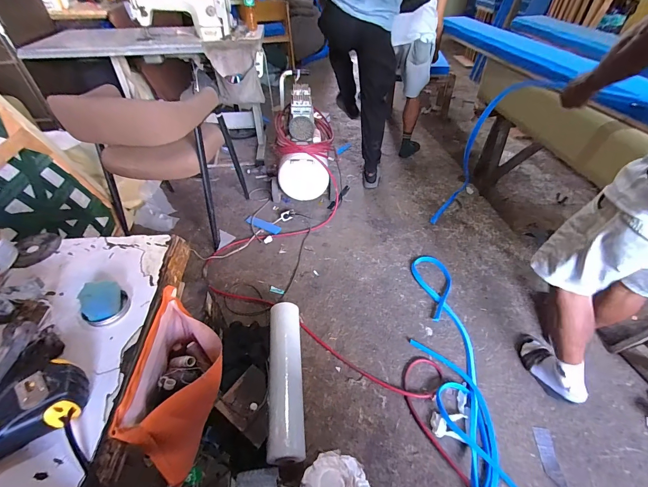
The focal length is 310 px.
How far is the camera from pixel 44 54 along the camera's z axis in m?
1.948

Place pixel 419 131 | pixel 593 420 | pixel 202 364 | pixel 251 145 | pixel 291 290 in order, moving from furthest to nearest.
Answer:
pixel 419 131, pixel 251 145, pixel 291 290, pixel 593 420, pixel 202 364

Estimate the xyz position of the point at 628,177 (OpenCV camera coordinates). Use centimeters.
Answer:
(64.7, -14.0, 65.6)

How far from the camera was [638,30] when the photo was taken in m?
0.656

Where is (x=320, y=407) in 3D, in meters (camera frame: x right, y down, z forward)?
(-0.009, 0.554, 1.059)

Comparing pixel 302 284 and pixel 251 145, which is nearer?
pixel 302 284

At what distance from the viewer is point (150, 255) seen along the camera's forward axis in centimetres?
51.2

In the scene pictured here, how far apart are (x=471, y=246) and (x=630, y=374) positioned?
2.443ft

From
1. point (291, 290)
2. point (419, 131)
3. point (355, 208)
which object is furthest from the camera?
point (419, 131)

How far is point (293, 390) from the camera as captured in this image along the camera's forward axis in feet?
3.349

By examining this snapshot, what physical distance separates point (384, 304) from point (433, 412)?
0.448 metres

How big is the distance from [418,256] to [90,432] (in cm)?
140.7

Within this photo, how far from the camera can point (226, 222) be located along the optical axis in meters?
1.782

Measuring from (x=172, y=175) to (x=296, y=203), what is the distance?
692 mm

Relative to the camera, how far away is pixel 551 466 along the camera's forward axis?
0.897 meters

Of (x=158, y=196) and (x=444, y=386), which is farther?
(x=158, y=196)

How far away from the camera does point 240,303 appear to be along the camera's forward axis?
4.512ft

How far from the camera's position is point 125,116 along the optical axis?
1588 millimetres

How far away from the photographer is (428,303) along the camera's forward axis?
133.4cm

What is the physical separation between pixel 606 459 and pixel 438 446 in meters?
0.484

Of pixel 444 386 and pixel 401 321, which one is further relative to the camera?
pixel 401 321

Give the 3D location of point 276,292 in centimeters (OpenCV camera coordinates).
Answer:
(-21.0, 21.9, 142.1)

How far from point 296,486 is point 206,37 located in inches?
85.16
